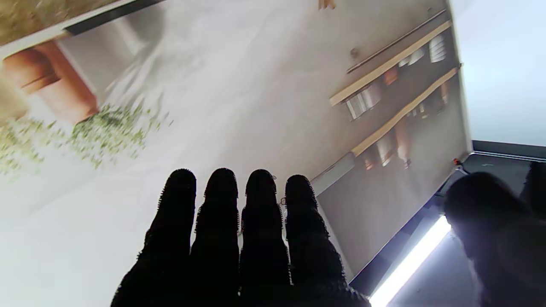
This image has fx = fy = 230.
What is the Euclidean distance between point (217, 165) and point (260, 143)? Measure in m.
About 0.138 m apart.
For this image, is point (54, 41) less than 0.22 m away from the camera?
No.
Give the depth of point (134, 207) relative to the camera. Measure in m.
Close to 0.580 m.
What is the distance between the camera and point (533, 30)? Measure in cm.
It's 90.7 cm away.
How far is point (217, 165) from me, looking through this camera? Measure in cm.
I'd say 65.5 cm.
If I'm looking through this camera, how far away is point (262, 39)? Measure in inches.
Around 25.5 in.
